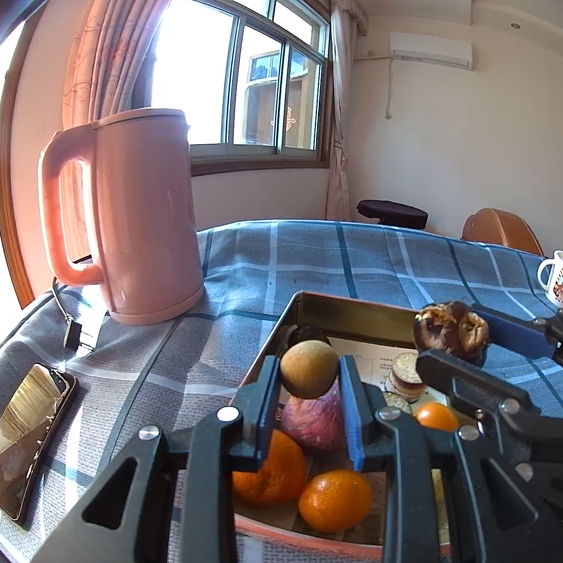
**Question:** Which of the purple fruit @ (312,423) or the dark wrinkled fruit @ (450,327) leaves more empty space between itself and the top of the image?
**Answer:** The purple fruit

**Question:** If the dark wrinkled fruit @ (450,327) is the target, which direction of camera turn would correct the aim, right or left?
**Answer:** Right

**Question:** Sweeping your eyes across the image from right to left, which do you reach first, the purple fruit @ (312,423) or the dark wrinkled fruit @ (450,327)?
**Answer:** The dark wrinkled fruit

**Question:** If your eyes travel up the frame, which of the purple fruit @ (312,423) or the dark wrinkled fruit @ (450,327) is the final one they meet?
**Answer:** The dark wrinkled fruit

